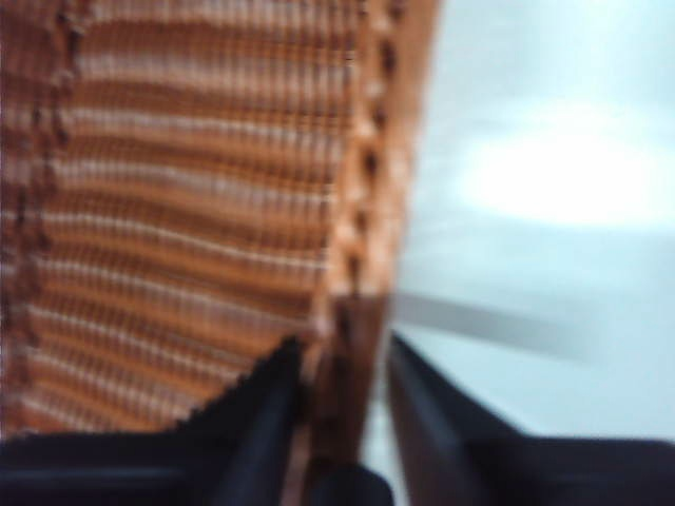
The basket wall at pixel 189,211 has a depth from the camera of eighteen centimetres.
The actual distance between the spot at pixel 522,234 and the basket wall at pixel 189,211 is close to twelve centimetres.
The spot at pixel 389,415 has a depth from the camera of twelve centimetres.
